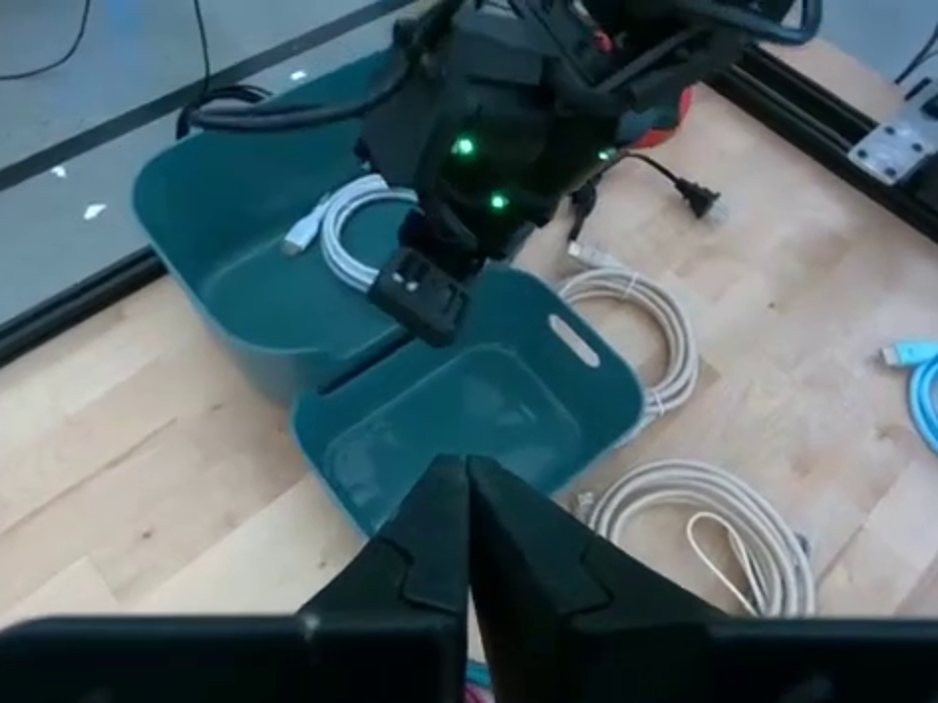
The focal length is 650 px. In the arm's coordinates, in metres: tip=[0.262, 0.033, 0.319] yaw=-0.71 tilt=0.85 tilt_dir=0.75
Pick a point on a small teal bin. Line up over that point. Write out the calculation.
Small teal bin: pixel (392, 400)
Where the gripper would land: (350, 647)
Error right in the picture: about 0.024 m
Error up in the picture: about 0.170 m
Picture right, in the arm's axes = (cos(yaw), sin(yaw)) = (cos(-0.71), sin(-0.71)) = (0.758, -0.652)
Picture up, in the arm's axes = (-sin(yaw), cos(yaw)) = (0.652, 0.758)
Move = error right * picture right + error up * picture up = 0.024 * (0.758, -0.652) + 0.170 * (0.652, 0.758) = (0.129, 0.113) m
Goal = tip + move = (0.262, 0.033) + (0.129, 0.113) = (0.391, 0.146) m
Length of the move = sqrt(0.129^2 + 0.113^2) = 0.171 m
Lined up before moving (within 0.02 m)? 0.171 >= 0.02, so no
